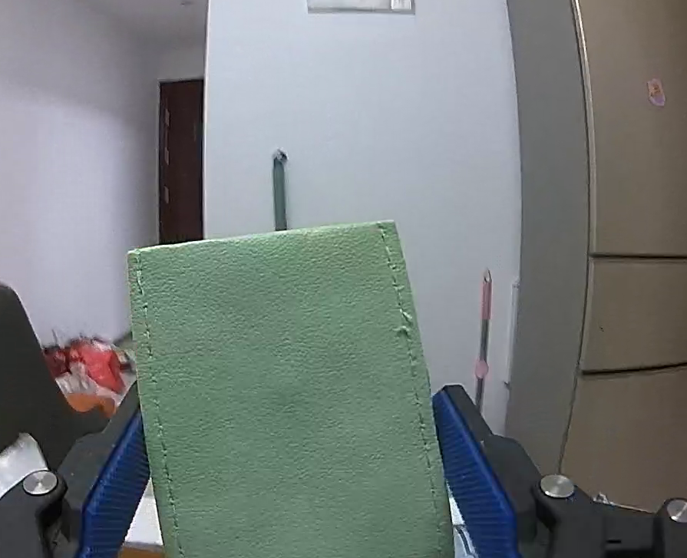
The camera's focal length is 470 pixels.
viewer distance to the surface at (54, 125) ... 232 cm
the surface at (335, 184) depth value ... 136 cm
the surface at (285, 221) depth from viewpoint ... 137 cm
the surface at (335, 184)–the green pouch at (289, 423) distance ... 130 cm
